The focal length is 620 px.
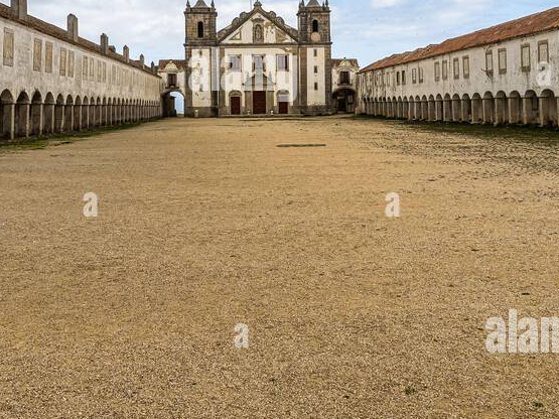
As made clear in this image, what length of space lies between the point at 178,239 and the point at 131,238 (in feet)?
1.85

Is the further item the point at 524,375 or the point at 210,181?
the point at 210,181

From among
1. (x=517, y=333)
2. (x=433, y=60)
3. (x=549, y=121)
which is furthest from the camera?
(x=433, y=60)

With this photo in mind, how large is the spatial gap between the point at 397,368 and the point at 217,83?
66.1 meters

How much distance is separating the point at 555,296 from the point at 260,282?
94.1 inches

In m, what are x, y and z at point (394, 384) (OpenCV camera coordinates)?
(0.63, 0.95, 3.69)

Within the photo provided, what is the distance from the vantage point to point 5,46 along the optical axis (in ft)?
86.3

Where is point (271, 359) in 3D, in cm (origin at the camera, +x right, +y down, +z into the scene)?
(-6, 90, 399)

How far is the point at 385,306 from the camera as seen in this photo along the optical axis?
5000 millimetres

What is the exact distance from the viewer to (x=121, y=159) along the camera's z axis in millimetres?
17757

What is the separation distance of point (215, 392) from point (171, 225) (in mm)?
4715

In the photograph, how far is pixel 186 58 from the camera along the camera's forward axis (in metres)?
67.6

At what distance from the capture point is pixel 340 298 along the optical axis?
204 inches

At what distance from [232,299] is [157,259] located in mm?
1515

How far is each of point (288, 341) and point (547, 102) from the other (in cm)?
3387

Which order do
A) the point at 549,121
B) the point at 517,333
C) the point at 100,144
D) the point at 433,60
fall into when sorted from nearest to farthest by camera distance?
the point at 517,333
the point at 100,144
the point at 549,121
the point at 433,60

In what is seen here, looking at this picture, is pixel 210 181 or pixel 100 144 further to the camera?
pixel 100 144

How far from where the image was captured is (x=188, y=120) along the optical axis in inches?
2439

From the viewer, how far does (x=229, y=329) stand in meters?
4.46

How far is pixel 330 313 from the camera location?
4820 millimetres

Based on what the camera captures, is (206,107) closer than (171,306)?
No

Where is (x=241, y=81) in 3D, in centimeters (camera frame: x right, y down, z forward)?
(-435, -1441, 6800)

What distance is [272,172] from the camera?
1403 centimetres
